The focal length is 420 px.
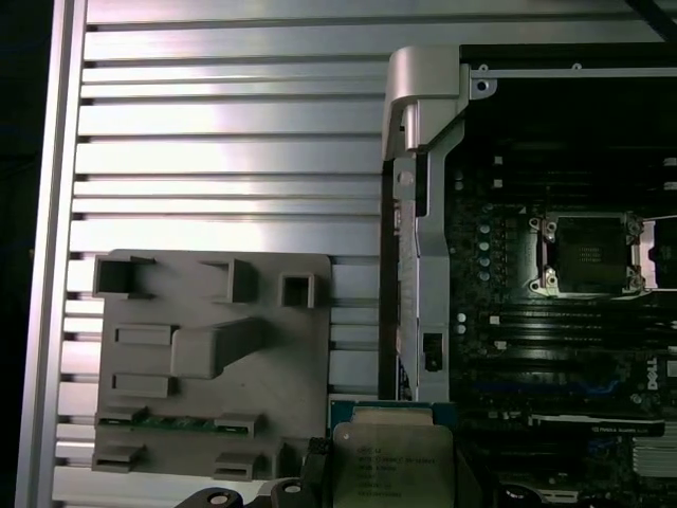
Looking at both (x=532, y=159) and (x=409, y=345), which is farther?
(x=532, y=159)

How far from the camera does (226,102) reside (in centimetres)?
41.0

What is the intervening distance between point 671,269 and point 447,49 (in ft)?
0.95

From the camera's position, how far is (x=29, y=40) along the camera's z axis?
4.143 feet

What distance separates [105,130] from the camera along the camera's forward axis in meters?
0.42

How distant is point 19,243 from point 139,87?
1062 mm

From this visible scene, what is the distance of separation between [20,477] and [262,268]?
305mm

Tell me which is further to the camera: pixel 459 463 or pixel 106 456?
pixel 106 456

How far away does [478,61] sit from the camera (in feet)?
0.75

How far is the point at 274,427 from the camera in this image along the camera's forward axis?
37.7 centimetres

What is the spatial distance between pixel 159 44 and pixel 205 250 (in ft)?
0.71

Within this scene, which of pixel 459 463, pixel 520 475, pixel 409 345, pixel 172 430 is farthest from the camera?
pixel 172 430

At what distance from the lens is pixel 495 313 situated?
0.36 meters

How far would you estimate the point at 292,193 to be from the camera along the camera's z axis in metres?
0.40

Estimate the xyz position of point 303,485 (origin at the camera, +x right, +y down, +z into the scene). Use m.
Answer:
(-0.009, 0.058, 0.107)

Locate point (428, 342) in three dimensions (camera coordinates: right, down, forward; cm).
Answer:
(4.7, 4.3, 21.7)

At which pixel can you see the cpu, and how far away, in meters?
(390, 466), 0.132 meters

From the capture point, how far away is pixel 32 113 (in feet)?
4.05
